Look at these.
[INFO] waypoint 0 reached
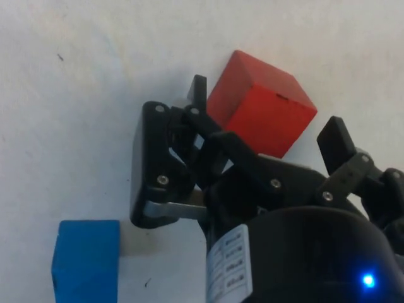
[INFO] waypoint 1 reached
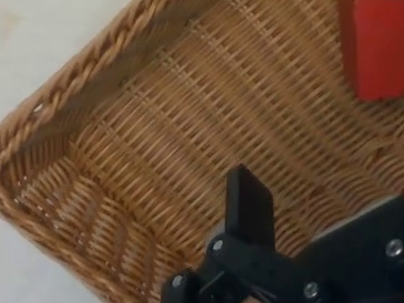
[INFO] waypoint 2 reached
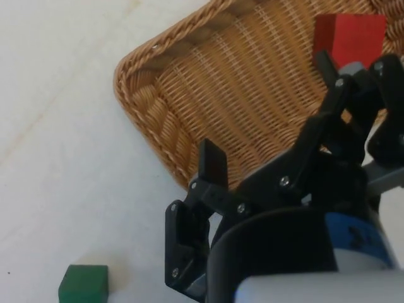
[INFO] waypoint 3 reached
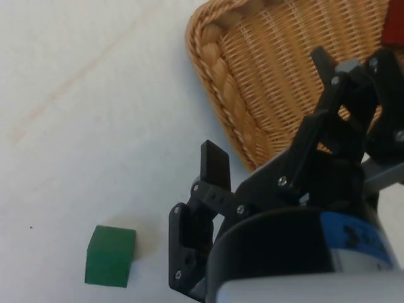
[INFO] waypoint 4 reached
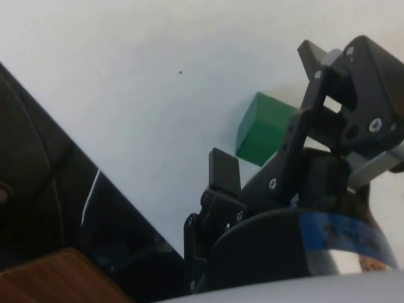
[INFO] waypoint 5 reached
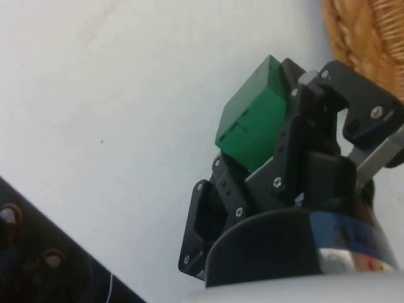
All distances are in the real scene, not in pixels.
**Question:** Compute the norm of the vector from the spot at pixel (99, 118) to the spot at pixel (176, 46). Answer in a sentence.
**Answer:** A string stretched from the spot at pixel (99, 118) to the spot at pixel (176, 46) would measure 13 cm.

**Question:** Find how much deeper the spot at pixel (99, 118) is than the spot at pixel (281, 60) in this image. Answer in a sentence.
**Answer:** The front-to-back separation from the spot at pixel (281, 60) back to the spot at pixel (99, 118) is 8 cm.

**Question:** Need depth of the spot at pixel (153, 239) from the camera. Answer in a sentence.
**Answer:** The distance between the lens and the spot at pixel (153, 239) is 51 cm.

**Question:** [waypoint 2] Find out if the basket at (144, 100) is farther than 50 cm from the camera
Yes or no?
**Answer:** no

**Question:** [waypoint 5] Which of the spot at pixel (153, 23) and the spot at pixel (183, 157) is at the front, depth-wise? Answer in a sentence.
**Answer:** Of the spot at pixel (153, 23) and the spot at pixel (183, 157), the one in front from the camera's view is the spot at pixel (153, 23).

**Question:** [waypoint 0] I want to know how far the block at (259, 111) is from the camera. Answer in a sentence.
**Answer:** The scene depth at the block at (259, 111) is 22 cm.

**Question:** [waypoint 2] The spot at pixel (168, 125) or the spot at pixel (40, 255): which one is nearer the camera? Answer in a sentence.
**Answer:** Between the spot at pixel (168, 125) and the spot at pixel (40, 255), the one that comes first in depth is the spot at pixel (168, 125).

